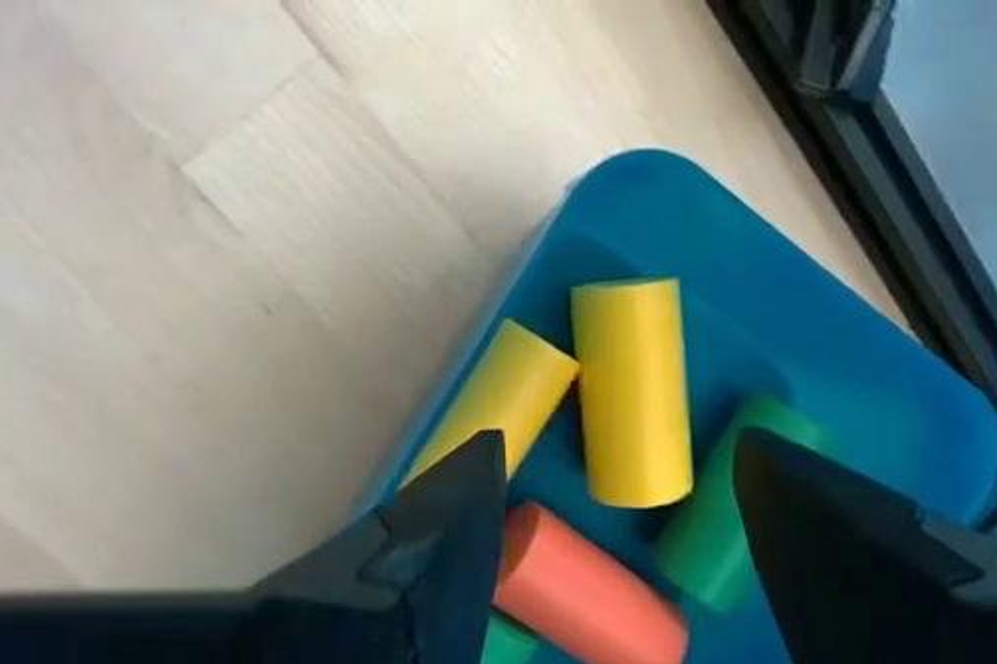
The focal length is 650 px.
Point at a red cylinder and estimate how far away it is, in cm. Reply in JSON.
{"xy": [589, 591], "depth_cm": 17.6}
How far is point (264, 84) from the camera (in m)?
0.167
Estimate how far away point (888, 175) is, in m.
0.197
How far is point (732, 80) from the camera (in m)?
0.198
